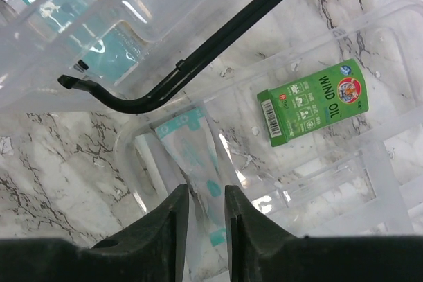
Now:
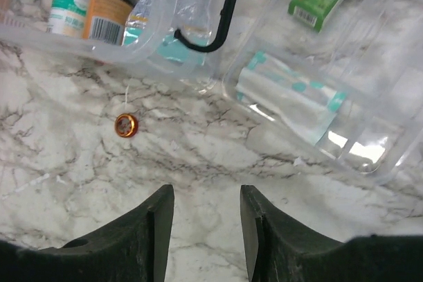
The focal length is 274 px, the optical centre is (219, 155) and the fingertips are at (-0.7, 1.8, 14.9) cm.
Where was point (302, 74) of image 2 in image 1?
[225, 172]
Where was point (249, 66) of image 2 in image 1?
[174, 121]
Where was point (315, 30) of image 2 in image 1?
[270, 140]
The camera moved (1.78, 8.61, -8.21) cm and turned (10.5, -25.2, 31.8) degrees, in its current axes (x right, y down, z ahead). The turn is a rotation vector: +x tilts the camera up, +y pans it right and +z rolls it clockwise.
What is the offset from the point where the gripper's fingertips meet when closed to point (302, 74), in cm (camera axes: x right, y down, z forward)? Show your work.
Same point in image 1: (225, 172)
Lens distortion: small
Without the rotation = (225, 172) rotated by (-10.5, 25.2, -31.8) degrees = (376, 184)
Parallax in y = 184 - 74 = 110 px
Pixels from centre = 184 - 155 = 29 px
Depth = (focal length * move down - pixels from centre * move ahead) / parallax = (274 * 8.61 - 29 * (-8.21)) / 110 = (2359.14 - (-238.09)) / 110 = 2597.23 / 110 = 23.6 cm
Right of the camera = (x - centre x) * depth / focal length = (302 - 219) * 23.6 / 274 = 7.1 cm
Down from the camera = (y - centre y) * depth / focal length = (74 - 155) * 23.6 / 274 = -7.0 cm
Offset = (right, down, depth) - fingertips = (7.1, -7.0, 23.6) - (-0.7, 1.8, 14.9) = (7.8, -8.8, 8.7) cm
If I closed now, would that point be between the fingertips? no
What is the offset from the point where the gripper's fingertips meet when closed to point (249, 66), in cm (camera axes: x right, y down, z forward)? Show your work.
Same point in image 1: (174, 121)
Lens distortion: small
Without the rotation = (174, 121) rotated by (-10.5, 25.2, -31.8) degrees = (293, 165)
Parallax in y = 165 - 66 = 99 px
Pixels from centre = 165 - 155 = 10 px
Depth = (focal length * move down - pixels from centre * move ahead) / parallax = (274 * 8.61 - 10 * (-8.21)) / 99 = (2359.14 - (-82.1)) / 99 = 2441.24 / 99 = 24.7 cm
Right of the camera = (x - centre x) * depth / focal length = (249 - 219) * 24.7 / 274 = 2.7 cm
Down from the camera = (y - centre y) * depth / focal length = (66 - 155) * 24.7 / 274 = -8.0 cm
Offset = (right, down, depth) - fingertips = (2.7, -8.0, 24.7) - (-0.7, 1.8, 14.9) = (3.4, -9.8, 9.8) cm
If I closed now, would that point be between the fingertips? no
